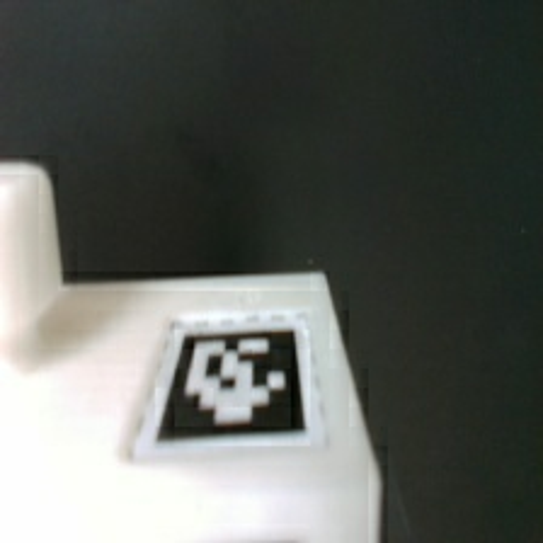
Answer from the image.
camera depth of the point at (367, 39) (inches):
4.7
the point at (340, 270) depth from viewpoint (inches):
5.4
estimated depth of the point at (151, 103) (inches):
4.6
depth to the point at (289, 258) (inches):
5.2
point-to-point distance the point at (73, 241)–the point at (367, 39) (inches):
3.9
